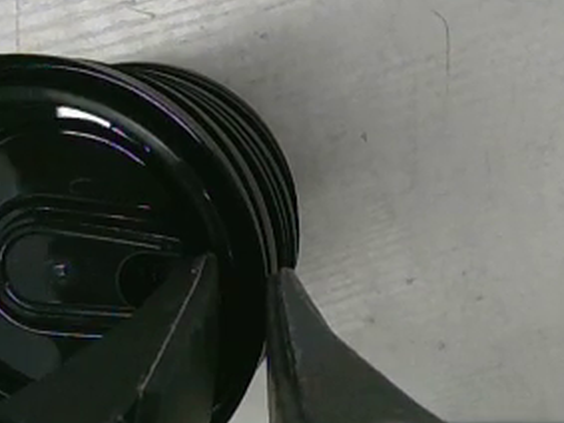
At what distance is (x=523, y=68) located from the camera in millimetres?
240

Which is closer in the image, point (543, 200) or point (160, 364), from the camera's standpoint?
point (160, 364)

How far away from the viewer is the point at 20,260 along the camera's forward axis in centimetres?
15.6

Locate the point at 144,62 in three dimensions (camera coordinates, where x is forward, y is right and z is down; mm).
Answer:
(231, -41, -44)

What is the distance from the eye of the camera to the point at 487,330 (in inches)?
10.22

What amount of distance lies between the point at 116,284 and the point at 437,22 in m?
0.134

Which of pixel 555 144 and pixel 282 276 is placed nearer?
pixel 282 276

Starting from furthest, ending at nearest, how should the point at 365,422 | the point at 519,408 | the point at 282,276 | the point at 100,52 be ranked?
the point at 519,408 > the point at 100,52 > the point at 282,276 > the point at 365,422

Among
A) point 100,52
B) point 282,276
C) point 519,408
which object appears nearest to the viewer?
point 282,276

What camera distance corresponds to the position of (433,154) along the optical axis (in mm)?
246

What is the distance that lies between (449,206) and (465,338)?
45 millimetres

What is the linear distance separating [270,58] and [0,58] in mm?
111

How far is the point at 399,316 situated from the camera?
0.258m

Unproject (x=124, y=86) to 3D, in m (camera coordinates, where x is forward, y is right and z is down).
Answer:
(0.142, -0.029, -0.023)

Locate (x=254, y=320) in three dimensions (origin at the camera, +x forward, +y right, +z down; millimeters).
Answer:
(150, -5, 21)

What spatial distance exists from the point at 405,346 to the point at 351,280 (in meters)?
0.029

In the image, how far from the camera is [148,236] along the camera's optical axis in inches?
5.94

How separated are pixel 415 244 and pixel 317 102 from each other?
0.181 ft

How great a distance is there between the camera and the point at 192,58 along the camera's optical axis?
23.7cm

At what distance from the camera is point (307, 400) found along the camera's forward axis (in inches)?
3.26

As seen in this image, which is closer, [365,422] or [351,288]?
[365,422]

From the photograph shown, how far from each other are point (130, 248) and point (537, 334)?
0.160 metres

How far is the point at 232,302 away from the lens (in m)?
0.148
